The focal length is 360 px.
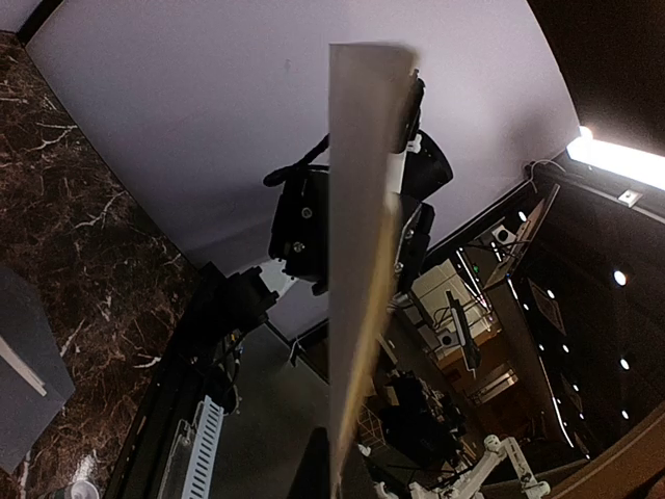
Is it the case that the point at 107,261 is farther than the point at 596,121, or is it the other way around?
the point at 596,121

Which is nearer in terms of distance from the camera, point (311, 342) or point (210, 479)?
point (210, 479)

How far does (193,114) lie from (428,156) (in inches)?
21.08

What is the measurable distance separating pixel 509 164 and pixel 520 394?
214.61 inches

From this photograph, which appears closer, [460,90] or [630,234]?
[460,90]

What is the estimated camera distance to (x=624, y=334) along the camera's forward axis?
9.495 feet

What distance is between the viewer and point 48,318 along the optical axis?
1.040ft

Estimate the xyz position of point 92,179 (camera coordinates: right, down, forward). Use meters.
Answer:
(-0.409, -0.127, 0.532)

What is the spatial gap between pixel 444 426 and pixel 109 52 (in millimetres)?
3818

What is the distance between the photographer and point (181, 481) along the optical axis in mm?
71

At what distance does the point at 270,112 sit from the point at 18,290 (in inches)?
21.17

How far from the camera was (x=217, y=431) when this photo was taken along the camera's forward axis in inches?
17.77

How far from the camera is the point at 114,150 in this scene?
2.145 feet

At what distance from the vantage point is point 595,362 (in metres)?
3.605

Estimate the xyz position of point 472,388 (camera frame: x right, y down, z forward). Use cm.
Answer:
(235.8, 217.9, 505.5)

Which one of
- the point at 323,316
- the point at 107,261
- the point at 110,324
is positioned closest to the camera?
the point at 110,324

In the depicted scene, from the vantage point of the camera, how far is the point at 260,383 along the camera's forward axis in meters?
0.639

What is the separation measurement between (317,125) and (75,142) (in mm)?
472

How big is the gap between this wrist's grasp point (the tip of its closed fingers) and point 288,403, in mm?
642

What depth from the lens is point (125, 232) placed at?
54.5cm

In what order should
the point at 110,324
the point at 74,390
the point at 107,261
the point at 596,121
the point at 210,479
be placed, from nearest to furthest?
the point at 74,390, the point at 210,479, the point at 110,324, the point at 107,261, the point at 596,121

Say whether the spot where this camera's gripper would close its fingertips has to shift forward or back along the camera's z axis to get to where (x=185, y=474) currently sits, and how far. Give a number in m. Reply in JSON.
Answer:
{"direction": "back", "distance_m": 0.019}

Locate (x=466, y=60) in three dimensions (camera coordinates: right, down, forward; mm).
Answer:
(297, -396, 632)

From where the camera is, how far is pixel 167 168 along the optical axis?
681 millimetres

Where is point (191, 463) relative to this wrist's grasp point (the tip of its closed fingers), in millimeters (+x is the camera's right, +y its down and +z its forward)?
(-37, 2, -14)

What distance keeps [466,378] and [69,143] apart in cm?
583.2

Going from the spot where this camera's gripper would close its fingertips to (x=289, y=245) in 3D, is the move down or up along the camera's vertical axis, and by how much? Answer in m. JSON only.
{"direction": "up", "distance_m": 0.057}
